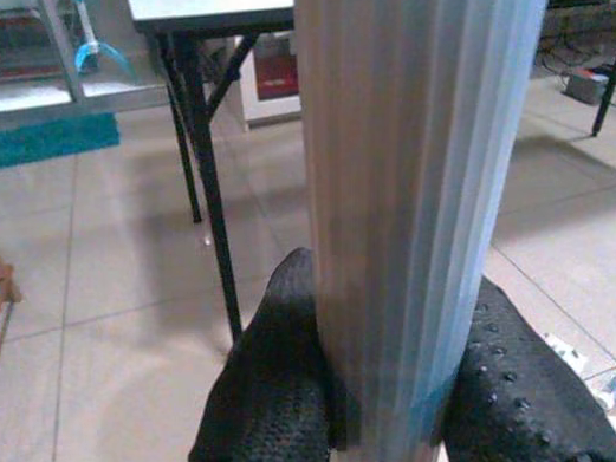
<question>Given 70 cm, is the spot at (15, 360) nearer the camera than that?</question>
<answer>no</answer>
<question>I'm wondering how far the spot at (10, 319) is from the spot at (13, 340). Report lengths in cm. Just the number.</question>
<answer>7.1</answer>
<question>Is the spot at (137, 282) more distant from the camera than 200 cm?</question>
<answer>no</answer>
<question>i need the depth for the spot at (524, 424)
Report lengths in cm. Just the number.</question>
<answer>5.4</answer>
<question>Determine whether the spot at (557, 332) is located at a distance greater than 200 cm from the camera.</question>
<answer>no</answer>
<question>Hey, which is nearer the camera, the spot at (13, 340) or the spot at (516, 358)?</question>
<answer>spot at (516, 358)</answer>
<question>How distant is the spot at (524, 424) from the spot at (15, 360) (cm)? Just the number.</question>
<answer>116.6</answer>
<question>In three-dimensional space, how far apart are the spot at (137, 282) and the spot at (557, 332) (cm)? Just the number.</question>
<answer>97.2</answer>
